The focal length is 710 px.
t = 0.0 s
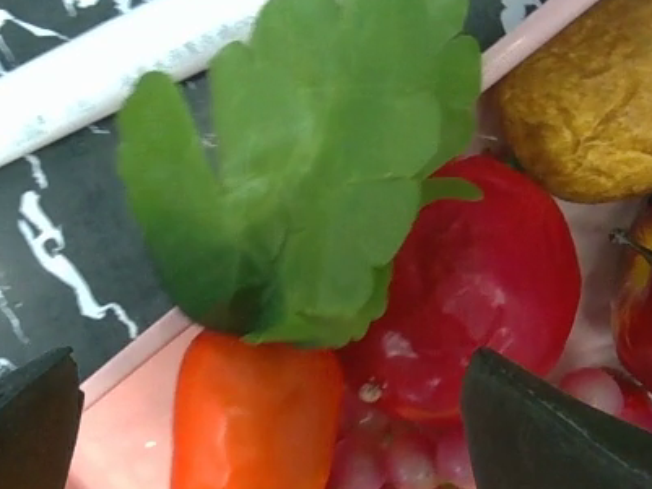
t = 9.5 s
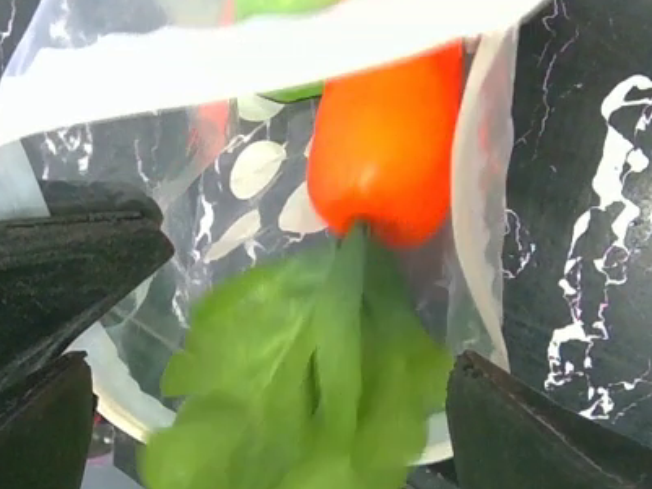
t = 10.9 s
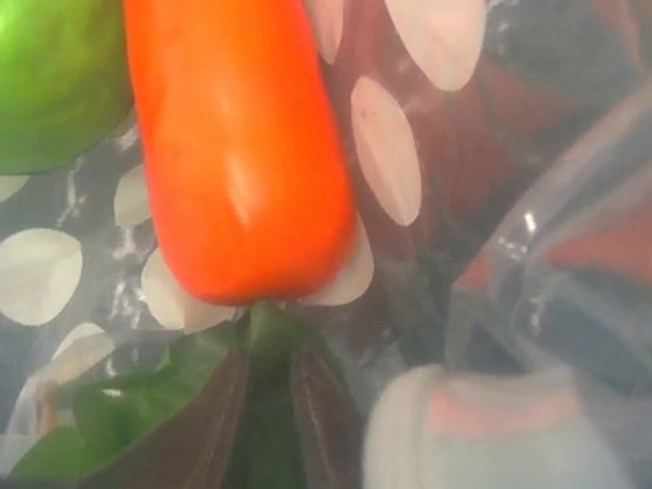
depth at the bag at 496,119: 8 inches
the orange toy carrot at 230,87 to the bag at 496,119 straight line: 3 inches
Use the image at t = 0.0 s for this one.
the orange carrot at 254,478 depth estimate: 6 inches
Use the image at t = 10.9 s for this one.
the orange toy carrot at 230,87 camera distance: 6 inches
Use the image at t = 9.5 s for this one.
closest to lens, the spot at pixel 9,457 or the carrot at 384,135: the spot at pixel 9,457
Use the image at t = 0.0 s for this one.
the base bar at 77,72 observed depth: 8 inches
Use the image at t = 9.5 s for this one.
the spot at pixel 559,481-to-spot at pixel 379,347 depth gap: 4 inches
